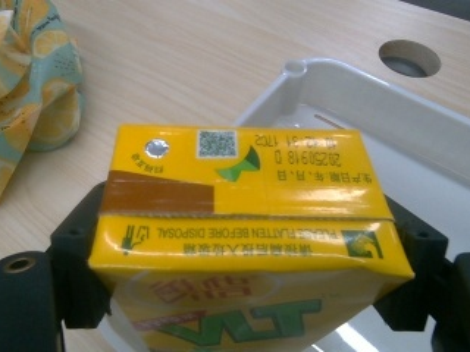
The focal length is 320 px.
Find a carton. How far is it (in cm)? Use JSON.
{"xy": [247, 253], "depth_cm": 6.3}
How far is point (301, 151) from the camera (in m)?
0.077
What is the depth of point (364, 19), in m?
0.298
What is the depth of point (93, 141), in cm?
22.9
